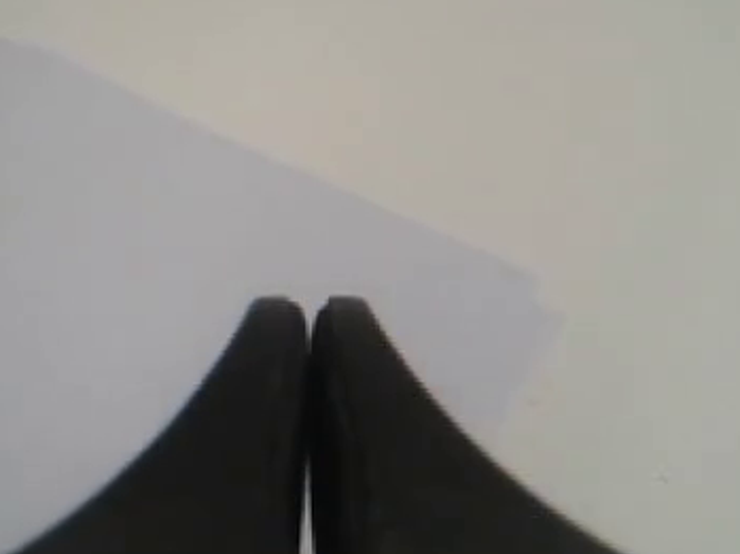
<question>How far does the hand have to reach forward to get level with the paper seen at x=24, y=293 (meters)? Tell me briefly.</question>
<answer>That'd be 0.282 m.</answer>
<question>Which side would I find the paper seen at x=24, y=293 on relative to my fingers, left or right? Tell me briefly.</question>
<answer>Hmm, left.</answer>
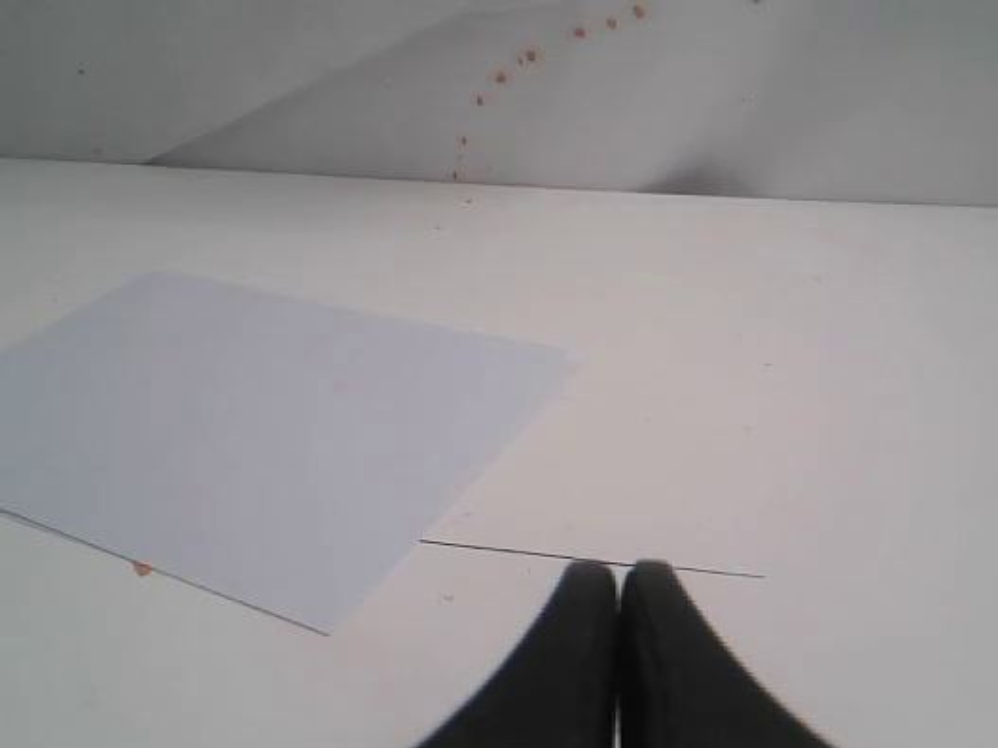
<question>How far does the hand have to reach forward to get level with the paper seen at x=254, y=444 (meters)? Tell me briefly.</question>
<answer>That'd be 0.311 m.</answer>
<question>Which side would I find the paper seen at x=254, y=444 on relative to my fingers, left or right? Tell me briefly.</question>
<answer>Hmm, left.</answer>
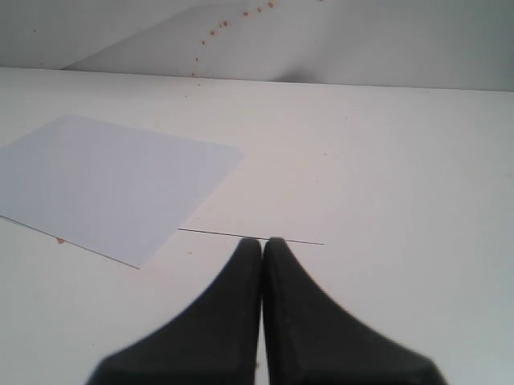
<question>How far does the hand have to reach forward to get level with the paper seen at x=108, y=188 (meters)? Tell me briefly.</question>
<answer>That'd be 0.312 m.</answer>
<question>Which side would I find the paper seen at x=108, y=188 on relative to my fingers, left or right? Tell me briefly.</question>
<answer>Hmm, left.</answer>
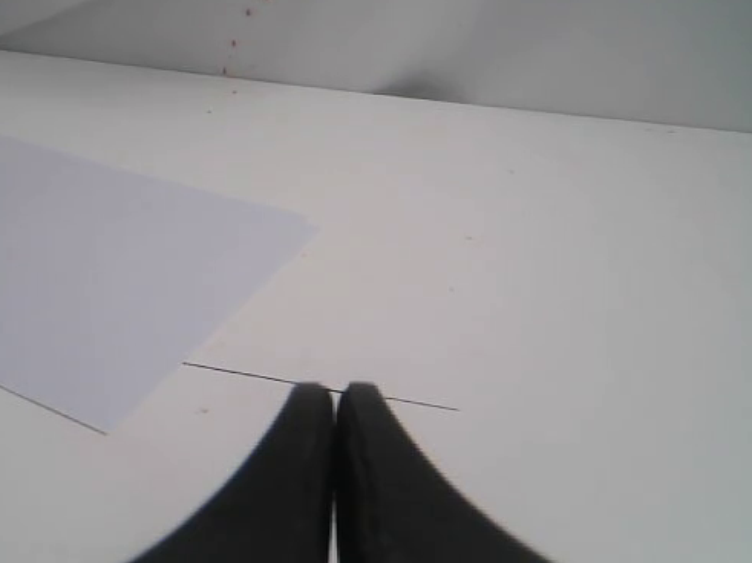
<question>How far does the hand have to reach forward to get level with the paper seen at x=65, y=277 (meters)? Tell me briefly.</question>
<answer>That'd be 0.314 m.</answer>
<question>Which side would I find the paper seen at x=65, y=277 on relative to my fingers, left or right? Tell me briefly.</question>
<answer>Hmm, left.</answer>
